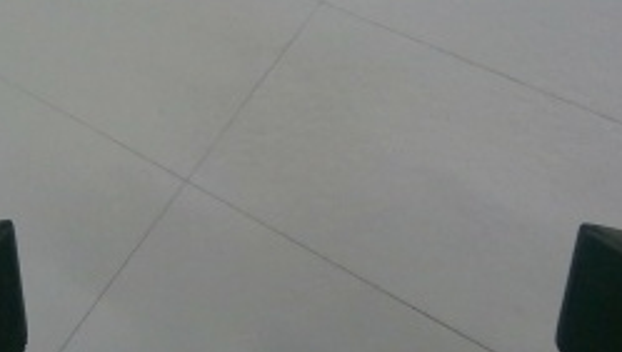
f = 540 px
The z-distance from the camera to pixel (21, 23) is 0.216 m.
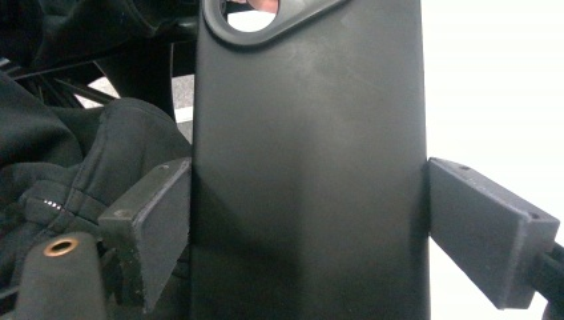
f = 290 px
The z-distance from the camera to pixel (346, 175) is 0.080 m.
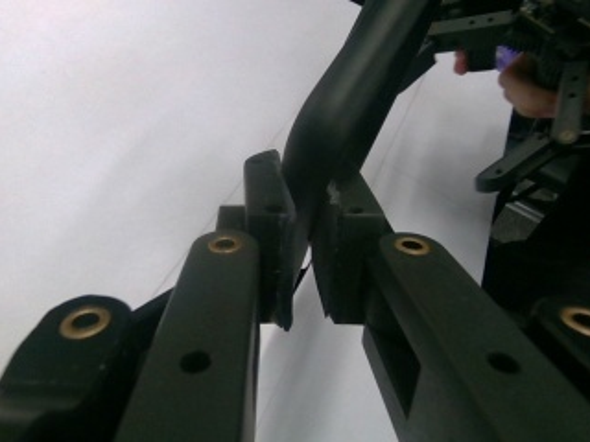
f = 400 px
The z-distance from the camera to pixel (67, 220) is 0.253 m.
